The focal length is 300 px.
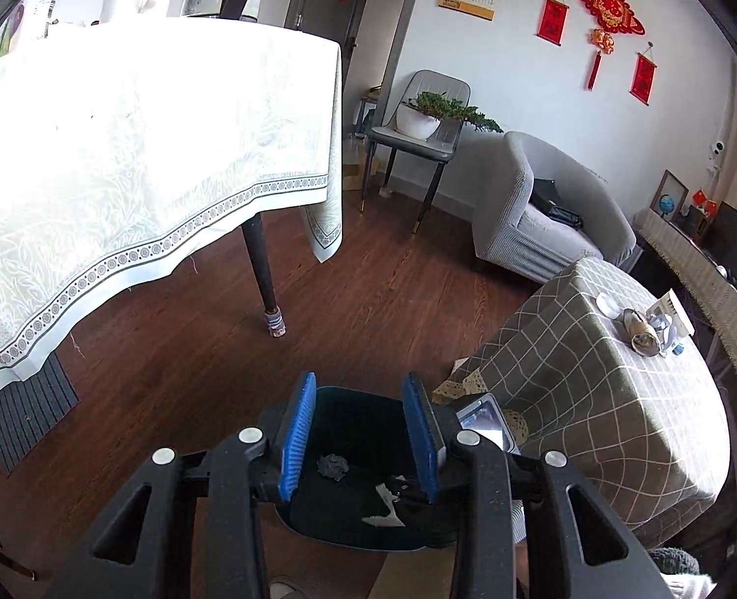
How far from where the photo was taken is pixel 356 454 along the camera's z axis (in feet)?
1.837

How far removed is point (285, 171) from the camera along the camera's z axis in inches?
16.43

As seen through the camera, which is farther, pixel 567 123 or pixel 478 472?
pixel 567 123

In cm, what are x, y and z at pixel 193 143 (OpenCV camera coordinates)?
(-18.2, -16.5, 24.8)

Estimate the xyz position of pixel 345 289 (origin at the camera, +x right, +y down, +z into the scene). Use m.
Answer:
(-0.078, -0.035, 1.034)

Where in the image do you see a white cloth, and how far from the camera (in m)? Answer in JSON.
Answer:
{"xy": [140, 148], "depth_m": 0.193}

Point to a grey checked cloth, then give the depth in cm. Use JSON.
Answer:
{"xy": [607, 394], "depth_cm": 22.5}

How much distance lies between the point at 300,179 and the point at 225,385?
51.5 cm

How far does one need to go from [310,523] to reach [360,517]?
0.335 ft

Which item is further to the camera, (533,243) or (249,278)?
(533,243)

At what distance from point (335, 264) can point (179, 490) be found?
1092mm

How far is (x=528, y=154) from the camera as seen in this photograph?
1282 mm

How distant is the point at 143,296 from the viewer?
0.779m

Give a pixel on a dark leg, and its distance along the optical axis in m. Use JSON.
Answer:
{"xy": [263, 276], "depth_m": 0.667}

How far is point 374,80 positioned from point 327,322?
268.9cm

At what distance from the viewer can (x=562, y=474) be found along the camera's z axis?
60mm

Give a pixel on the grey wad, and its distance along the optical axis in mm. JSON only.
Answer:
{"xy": [332, 466], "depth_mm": 547}

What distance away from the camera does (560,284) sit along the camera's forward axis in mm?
420

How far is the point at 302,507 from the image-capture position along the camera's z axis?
491 mm

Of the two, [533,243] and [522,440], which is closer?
[522,440]

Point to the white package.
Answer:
(387, 520)

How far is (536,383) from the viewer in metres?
0.335
